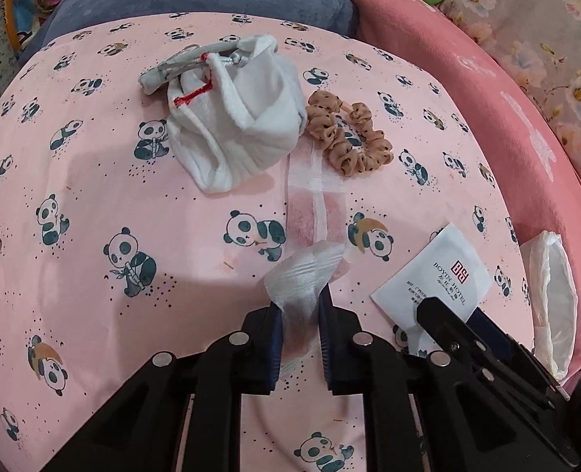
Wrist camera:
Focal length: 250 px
So how far away from us is the spot at pixel (126, 137) in this picture? Answer in a sentence.
It's 13.5 centimeters away.
distance from the spot at pixel (395, 245) to the spot at pixel (207, 245)? Tell me briefly.
approx 11.9 centimeters
how far away is the spot at pixel (357, 207) from the camera in this shot
Answer in a sentence.
I'd say 16.4 centimeters.
Compute the depth of the spot at pixel (177, 385) in camera coordinates. Answer in a sentence.
I'd say 6.4 centimeters.
what depth is the spot at pixel (160, 326) at
Answer in a sentence.
It's about 10.9 centimeters away.
So how far away from us is the spot at pixel (286, 381) in this picture? Tell me briefly.
11.6 centimeters from the camera.
Tell me which of the spot at pixel (207, 245) and the spot at pixel (395, 245) is more distant from the lens. Answer in a sentence.
My answer is the spot at pixel (395, 245).
